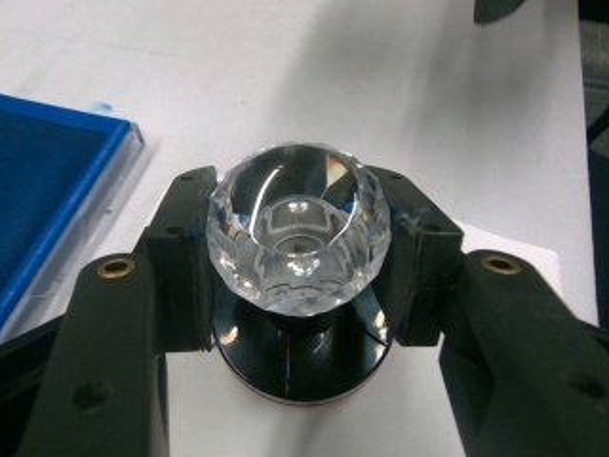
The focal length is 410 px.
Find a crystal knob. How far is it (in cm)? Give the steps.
Pixel: (297, 214)
Opposite edges: (208, 231), (389, 231)
Size in the image = 389 - 208 = 181 px
Real size: about 3.8 cm
Depth = focal length * real size / size in the image = 410 * 3.8 / 181 = 8.6 cm
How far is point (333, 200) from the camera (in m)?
0.091
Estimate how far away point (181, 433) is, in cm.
13.3
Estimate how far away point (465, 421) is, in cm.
7.4
